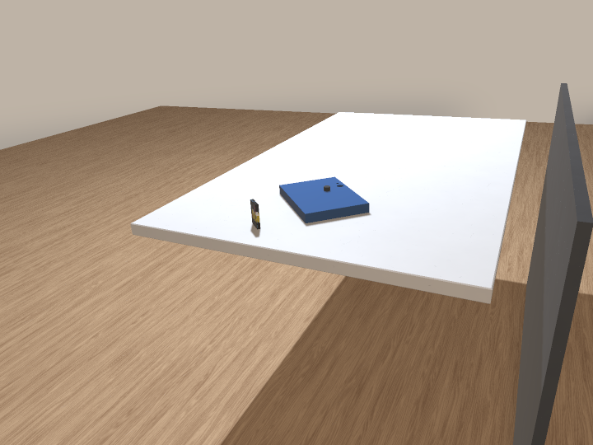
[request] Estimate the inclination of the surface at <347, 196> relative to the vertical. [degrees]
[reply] 90 degrees.
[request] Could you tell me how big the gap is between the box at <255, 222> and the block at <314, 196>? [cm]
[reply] 9.9 centimetres.
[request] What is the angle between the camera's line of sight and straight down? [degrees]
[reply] 66 degrees.
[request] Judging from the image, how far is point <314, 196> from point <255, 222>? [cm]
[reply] 17.7 centimetres.
